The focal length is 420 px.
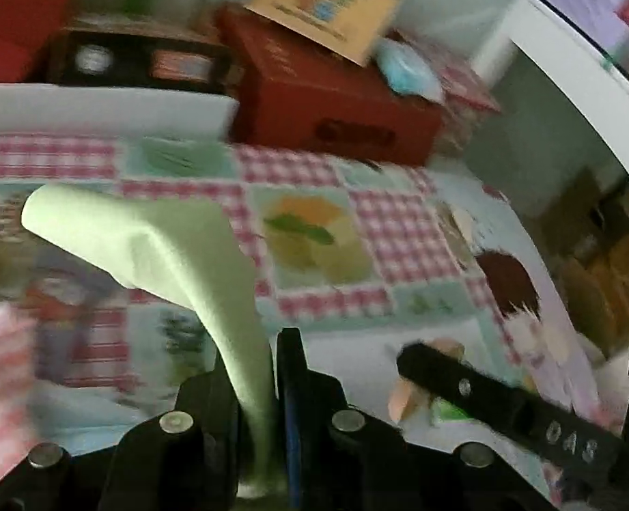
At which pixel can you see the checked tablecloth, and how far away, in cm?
(311, 182), 44.8 cm

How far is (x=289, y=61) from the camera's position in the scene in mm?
518

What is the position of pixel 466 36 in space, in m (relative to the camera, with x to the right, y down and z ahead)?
(0.353, -0.474, 0.800)

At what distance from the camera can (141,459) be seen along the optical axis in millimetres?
69

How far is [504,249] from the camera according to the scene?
21.47 inches

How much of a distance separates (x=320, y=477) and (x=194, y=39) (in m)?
0.429

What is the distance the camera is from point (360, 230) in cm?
44.2

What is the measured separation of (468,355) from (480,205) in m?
0.264

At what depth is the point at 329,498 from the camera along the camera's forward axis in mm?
71

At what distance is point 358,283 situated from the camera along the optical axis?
1.305ft

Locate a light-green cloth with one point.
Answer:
(188, 257)

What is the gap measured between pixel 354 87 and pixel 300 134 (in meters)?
0.108

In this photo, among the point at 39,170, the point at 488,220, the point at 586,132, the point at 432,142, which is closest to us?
the point at 39,170

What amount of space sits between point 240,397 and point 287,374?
0.045ft

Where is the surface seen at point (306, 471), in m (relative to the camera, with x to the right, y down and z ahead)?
(0.000, 0.042, 0.074)

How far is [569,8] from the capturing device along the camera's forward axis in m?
0.570

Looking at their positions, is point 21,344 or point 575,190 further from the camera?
point 575,190

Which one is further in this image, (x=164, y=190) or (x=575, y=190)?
(x=575, y=190)

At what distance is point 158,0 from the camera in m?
0.541
